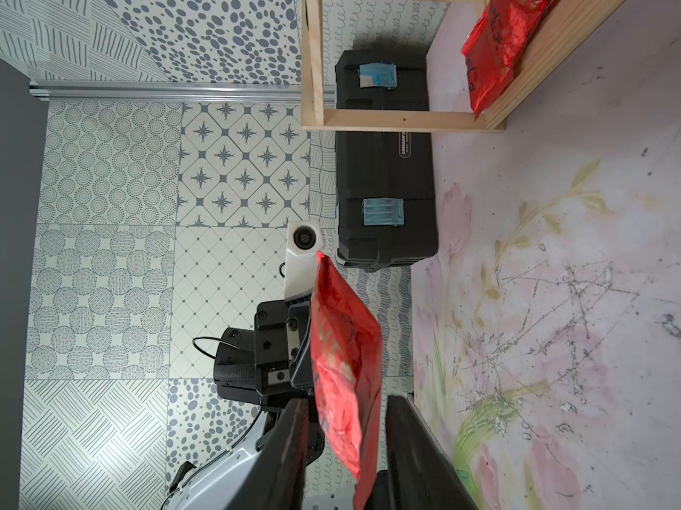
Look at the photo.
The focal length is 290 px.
### How far into the scene is the point at (526,237), counting from the camera? A rough figure will do. Say it as you would aloud.
Twenty-nine centimetres.

### For this image, determine the depth of the point at (502,229). A rough figure will do. Say it as you would aloud.
Thirty-three centimetres.

### How far is the point at (217,326) from me, looking through this camera? A rough figure will do. Say it as you would aloud.
Seventy-two centimetres.

### Taking the point at (271,489) as the reference, how far behind it is the point at (665,491) in depth? A rough figure will do. Say it as you would aloud.
Eleven centimetres.

### What's the camera depth reading for the point at (197,80)? A rough figure will do. Say it as you would aloud.
Seventy-one centimetres.

### At what distance from the camera does the point at (555,313) appear? A rough figure will do. Say it as you would aloud.
Twenty-five centimetres.

### Taking depth into account, what's the distance between the point at (502,229) and the point at (271,489)? A rough figure will do. Say it as you would aloud.
Thirty-four centimetres.

